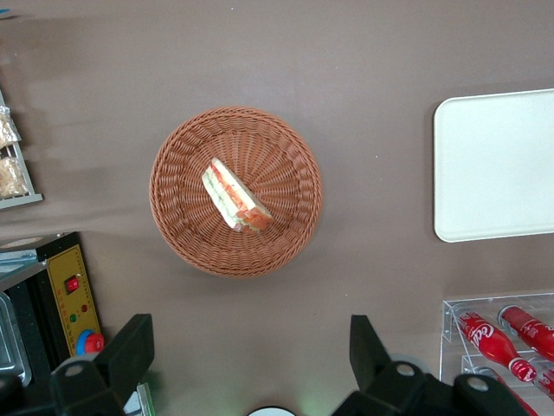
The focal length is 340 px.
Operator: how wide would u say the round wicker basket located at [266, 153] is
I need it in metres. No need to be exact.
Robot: 0.29 m.
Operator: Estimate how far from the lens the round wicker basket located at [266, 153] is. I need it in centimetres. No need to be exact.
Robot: 60 cm.
